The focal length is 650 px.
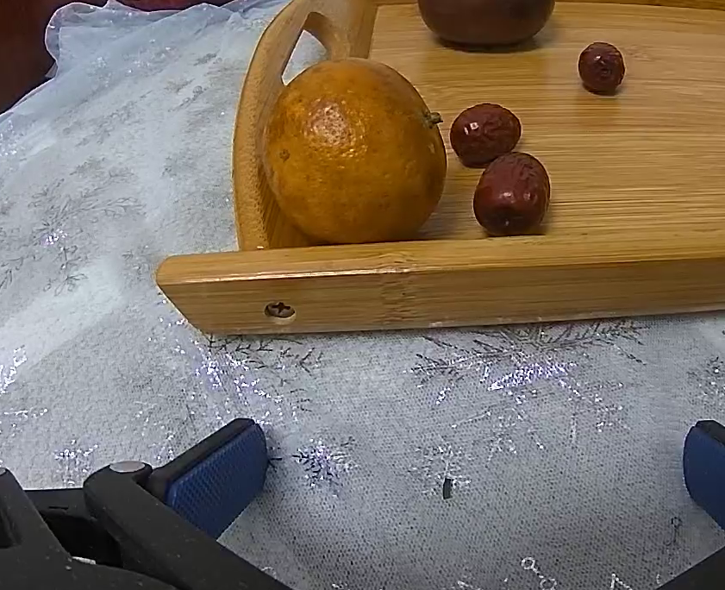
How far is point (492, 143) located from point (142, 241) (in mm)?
128

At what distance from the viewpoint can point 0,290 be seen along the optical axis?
8.69 inches

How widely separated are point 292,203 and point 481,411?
7.0 centimetres

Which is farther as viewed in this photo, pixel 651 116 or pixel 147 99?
pixel 147 99

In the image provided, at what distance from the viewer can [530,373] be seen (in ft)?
0.533

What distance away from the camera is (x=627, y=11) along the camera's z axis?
31.8 cm

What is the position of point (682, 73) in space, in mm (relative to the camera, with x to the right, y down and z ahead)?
(144, -102, 256)

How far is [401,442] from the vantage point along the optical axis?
155 mm

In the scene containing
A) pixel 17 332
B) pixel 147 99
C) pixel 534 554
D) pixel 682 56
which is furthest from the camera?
pixel 147 99

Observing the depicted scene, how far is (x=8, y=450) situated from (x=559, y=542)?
15.2 cm

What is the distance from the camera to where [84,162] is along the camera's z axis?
27.8 cm

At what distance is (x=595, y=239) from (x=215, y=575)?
0.121 metres

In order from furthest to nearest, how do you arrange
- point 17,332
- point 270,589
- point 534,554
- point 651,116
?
point 651,116, point 17,332, point 534,554, point 270,589

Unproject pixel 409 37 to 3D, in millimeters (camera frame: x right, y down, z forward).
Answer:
(20, -128, 304)

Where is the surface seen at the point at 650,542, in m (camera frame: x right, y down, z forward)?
(0.062, 0.057, 0.126)

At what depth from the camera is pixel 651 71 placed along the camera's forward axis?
0.848 feet

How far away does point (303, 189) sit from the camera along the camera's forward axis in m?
0.157

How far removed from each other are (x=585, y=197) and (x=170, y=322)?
13.6cm

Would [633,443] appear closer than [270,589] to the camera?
No

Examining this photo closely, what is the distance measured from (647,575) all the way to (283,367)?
4.19 inches

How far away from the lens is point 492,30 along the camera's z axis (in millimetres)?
269

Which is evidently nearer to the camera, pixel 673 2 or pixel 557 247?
pixel 557 247

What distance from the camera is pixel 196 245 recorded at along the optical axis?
21.6 centimetres
